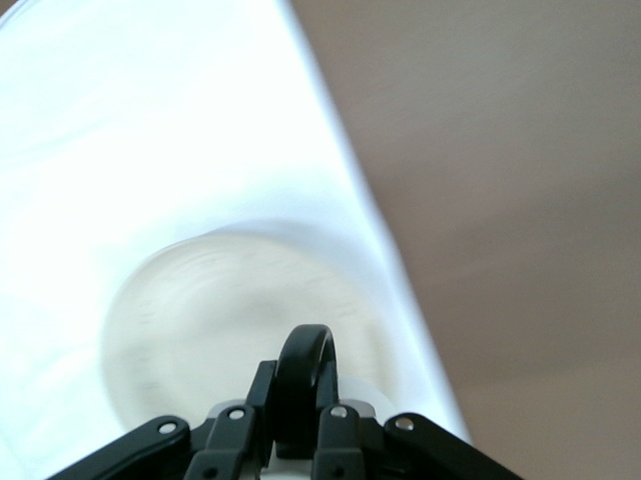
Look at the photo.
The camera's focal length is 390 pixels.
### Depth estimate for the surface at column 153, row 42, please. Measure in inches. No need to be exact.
11 in

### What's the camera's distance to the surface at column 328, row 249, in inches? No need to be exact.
11 in

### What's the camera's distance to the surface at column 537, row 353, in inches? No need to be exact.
11 in

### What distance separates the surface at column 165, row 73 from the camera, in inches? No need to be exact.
11 in

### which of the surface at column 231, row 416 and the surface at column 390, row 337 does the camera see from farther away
the surface at column 390, row 337

